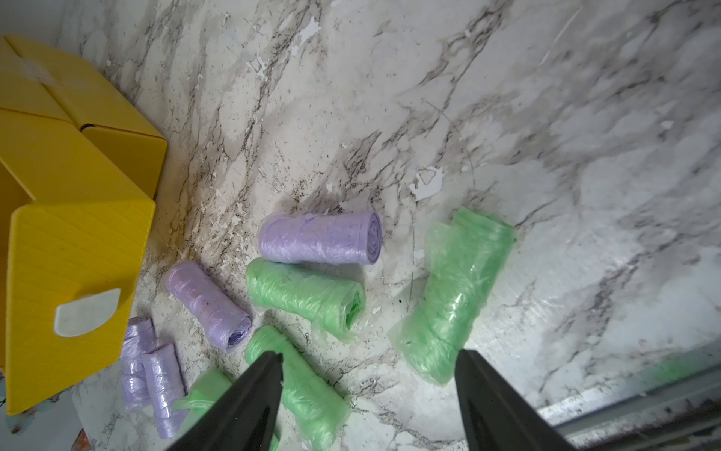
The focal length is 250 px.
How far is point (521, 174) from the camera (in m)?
0.158
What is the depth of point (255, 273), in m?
0.217
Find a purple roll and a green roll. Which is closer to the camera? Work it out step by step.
Purple roll: pixel (344, 238), depth ≈ 17.7 cm
Green roll: pixel (469, 246), depth ≈ 14.3 cm
Comparison: 14.3 < 17.7
Closer to the camera: green roll
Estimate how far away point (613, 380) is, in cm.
14.8
